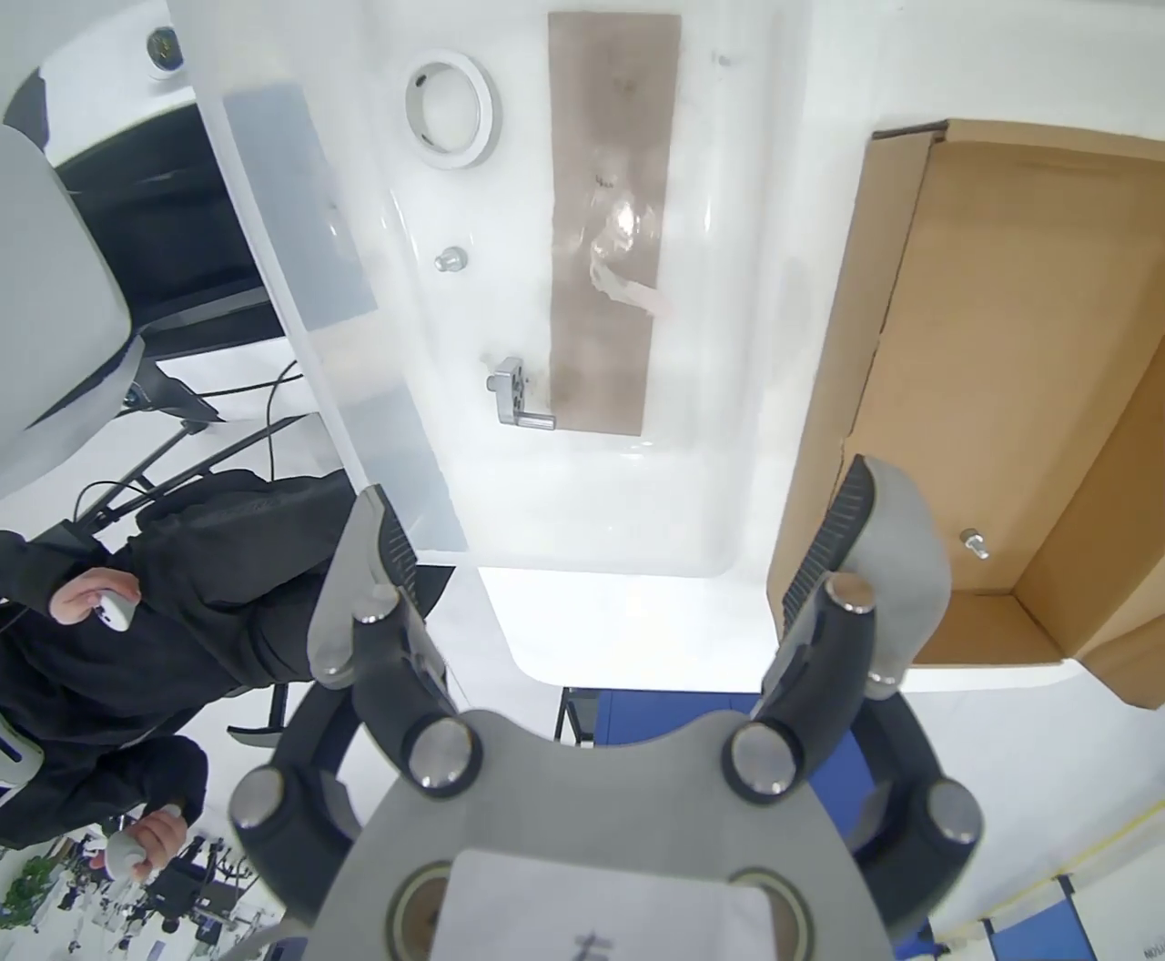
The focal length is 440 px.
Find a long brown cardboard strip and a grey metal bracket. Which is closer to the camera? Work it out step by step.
Long brown cardboard strip: pixel (614, 138), depth ≈ 20.7 cm
Grey metal bracket: pixel (515, 394), depth ≈ 27.1 cm
Comparison: 20.7 < 27.1
Answer: long brown cardboard strip
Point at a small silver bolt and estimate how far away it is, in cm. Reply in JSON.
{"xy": [974, 542], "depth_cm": 31.0}
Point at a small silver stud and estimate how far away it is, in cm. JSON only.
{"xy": [450, 260], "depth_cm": 23.6}
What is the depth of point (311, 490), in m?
0.759
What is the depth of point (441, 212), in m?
0.231
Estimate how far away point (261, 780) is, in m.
0.065
